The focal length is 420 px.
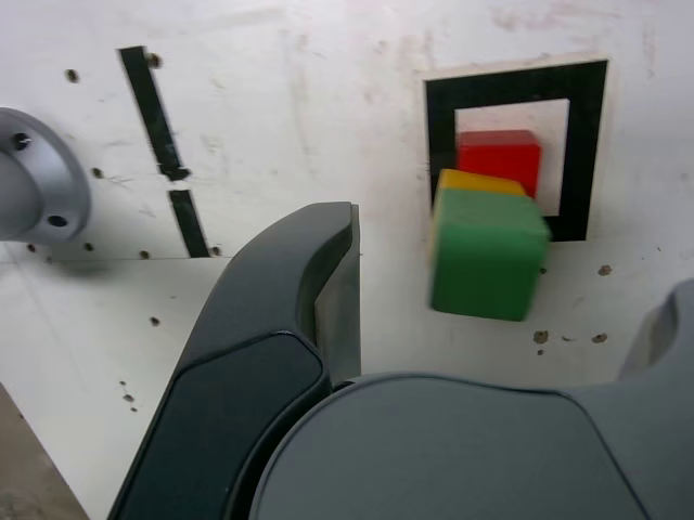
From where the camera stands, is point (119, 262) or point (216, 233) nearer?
point (216, 233)

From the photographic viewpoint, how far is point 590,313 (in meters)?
0.289

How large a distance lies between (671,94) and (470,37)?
0.111m

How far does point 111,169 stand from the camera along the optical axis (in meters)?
0.310

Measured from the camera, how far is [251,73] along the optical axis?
0.259 meters

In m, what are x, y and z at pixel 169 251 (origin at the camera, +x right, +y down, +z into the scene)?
(-0.138, -0.007, 0.335)

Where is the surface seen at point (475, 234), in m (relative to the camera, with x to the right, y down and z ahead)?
(0.052, -0.010, 0.167)

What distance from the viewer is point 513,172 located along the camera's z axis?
0.218m

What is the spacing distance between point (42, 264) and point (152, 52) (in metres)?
0.221

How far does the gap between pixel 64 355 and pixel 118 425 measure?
9.7cm

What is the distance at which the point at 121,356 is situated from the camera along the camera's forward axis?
0.402 m

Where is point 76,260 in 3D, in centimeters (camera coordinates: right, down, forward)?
(-22.7, 0.0, 35.7)

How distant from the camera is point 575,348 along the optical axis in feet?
0.998

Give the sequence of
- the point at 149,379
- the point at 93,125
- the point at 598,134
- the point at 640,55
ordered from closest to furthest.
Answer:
the point at 640,55, the point at 598,134, the point at 93,125, the point at 149,379

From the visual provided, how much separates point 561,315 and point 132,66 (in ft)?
1.093

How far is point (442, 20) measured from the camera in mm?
227

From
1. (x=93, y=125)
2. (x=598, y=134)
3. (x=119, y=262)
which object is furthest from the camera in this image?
(x=119, y=262)

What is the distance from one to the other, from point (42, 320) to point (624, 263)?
0.488 meters

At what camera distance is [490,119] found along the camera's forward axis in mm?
246

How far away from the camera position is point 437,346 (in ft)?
1.071

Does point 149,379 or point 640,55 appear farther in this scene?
point 149,379

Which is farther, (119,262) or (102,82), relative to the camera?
(119,262)

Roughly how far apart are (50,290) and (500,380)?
1.303 ft
